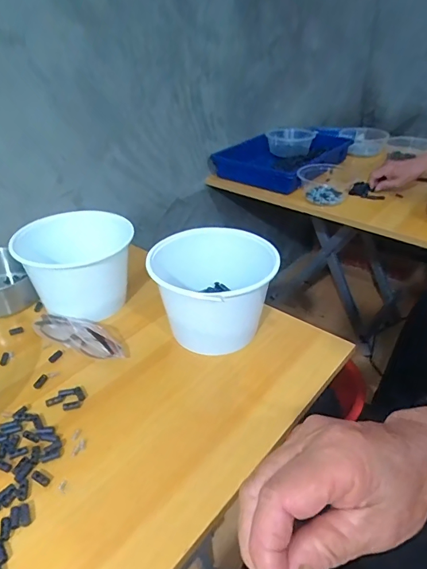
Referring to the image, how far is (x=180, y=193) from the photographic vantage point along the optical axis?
1003 mm

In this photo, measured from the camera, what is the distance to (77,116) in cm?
73.0

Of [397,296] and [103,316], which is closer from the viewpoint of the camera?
[103,316]

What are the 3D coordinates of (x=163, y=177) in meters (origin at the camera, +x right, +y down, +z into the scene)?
(-0.112, -0.241, 0.946)

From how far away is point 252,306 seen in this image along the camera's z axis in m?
0.51

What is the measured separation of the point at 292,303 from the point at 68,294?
3.075 ft

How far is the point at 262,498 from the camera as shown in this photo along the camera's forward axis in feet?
0.62

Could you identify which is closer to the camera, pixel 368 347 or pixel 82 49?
pixel 82 49

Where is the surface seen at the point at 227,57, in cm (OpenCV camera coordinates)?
(3.1, -49.8, 92.3)

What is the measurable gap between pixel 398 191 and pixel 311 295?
61.2cm

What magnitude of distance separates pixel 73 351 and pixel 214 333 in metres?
0.19

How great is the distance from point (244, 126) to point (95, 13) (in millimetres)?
497

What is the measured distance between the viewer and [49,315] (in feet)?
1.86

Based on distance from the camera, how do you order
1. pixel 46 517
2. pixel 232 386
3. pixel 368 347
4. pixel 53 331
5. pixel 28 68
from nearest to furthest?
pixel 46 517 < pixel 232 386 < pixel 53 331 < pixel 28 68 < pixel 368 347

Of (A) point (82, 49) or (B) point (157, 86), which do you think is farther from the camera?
(B) point (157, 86)

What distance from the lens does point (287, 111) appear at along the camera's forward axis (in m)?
1.34

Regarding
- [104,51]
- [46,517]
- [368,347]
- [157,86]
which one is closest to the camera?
[46,517]

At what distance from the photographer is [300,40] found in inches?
39.39

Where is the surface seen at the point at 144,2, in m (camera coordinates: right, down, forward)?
(-0.116, -0.472, 0.703)

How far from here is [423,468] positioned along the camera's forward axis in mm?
210

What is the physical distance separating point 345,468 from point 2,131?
2.214 ft

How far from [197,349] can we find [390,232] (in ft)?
1.60

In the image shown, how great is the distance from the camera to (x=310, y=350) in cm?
56.2
